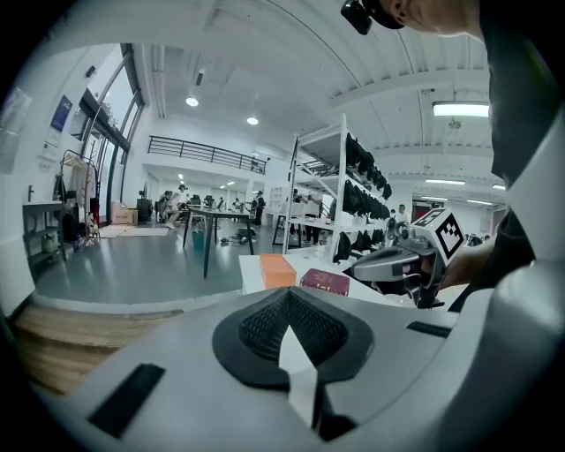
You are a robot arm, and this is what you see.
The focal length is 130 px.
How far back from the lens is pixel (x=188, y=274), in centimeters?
133 centimeters.
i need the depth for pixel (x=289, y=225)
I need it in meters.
1.45 meters.
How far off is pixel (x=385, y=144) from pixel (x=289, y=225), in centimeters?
321 centimeters.
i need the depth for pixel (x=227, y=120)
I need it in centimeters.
461 centimeters.
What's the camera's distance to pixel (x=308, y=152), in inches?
59 inches.
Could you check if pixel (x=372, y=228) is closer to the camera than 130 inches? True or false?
True.
